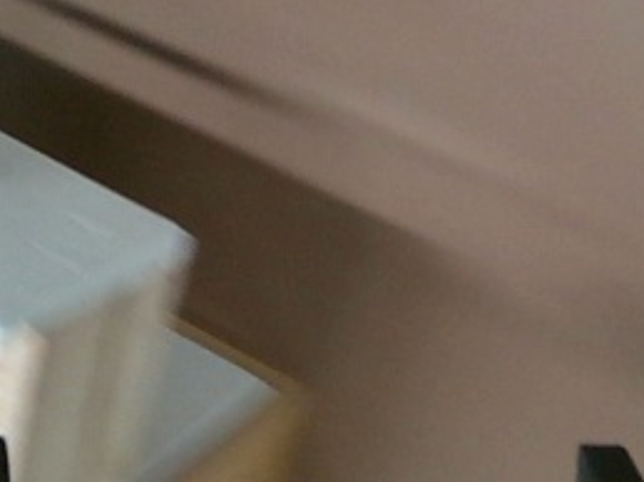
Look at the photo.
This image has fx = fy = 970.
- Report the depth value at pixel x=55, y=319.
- Roughly 26.9 centimeters.
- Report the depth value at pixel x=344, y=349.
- Roughly 42.5 centimeters.
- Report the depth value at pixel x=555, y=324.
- Roughly 37.2 centimeters.
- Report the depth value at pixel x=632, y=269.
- Roughly 34.9 centimeters.
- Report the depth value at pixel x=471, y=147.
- Roughly 36.5 centimeters.
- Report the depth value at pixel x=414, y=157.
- Roughly 37.8 centimeters.
